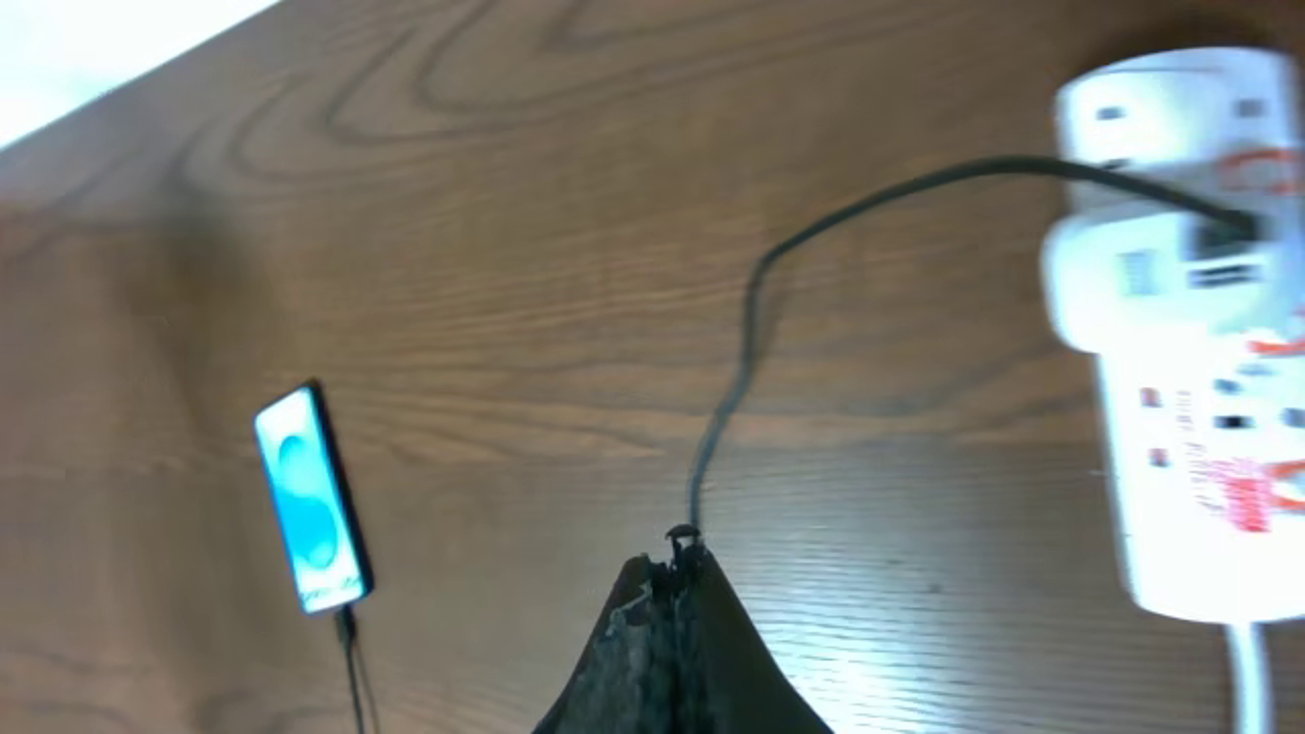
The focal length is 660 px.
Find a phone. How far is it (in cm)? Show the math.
Position in the image: (292, 427)
Opposite edges: (284, 397), (339, 604)
Apparent size = √((339 - 284)² + (604 - 397)²) = 214 px
True size ≈ 15.6 cm
Depth = focal length · true size / apparent size = 660 · 15.6 / 214 = 48.1 cm
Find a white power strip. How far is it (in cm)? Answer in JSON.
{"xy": [1175, 302], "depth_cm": 21.2}
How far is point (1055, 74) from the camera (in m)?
0.271
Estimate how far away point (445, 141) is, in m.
0.421
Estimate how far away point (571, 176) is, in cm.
37.9
